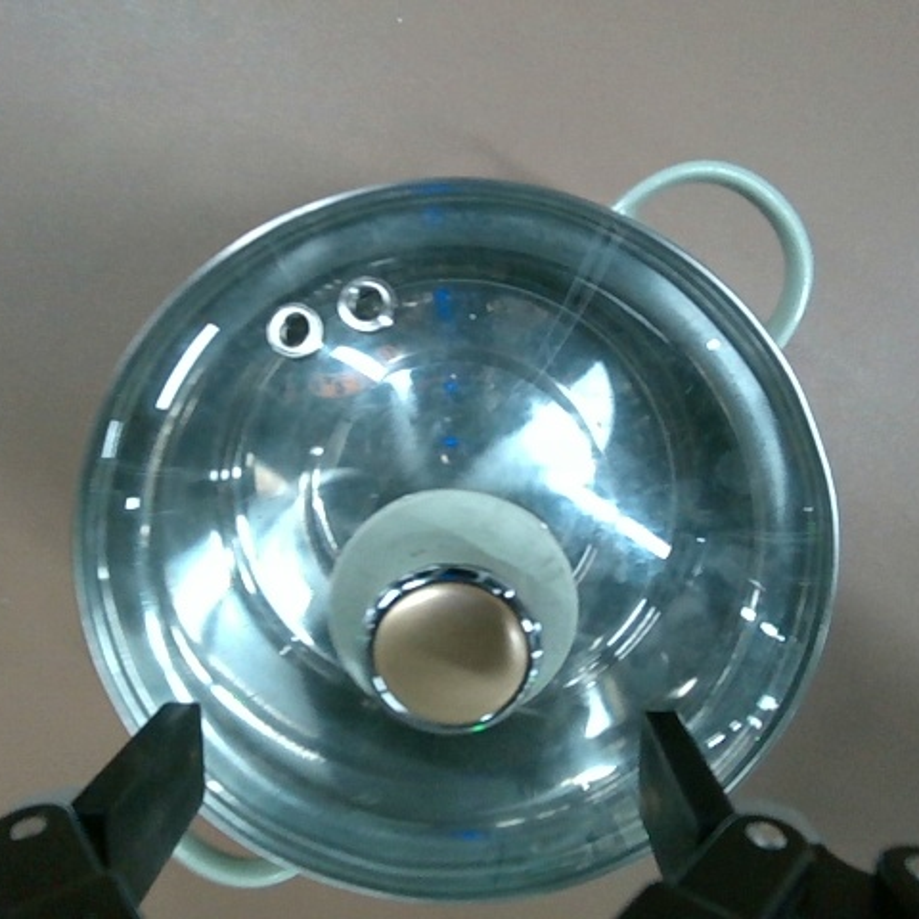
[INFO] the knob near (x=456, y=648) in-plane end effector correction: 7 mm right, then 19 mm up
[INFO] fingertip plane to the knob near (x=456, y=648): 13 mm
